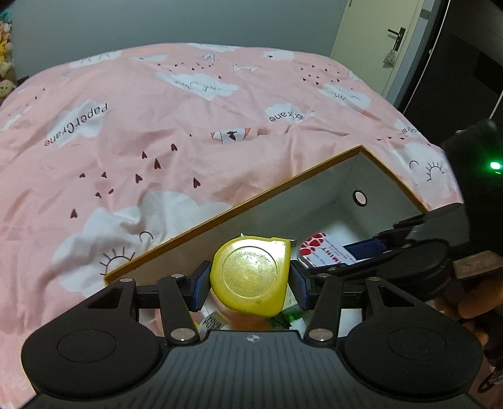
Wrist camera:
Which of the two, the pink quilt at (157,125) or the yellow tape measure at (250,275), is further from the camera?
the pink quilt

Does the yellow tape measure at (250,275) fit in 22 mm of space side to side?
no

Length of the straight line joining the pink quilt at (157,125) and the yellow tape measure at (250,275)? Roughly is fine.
15 in

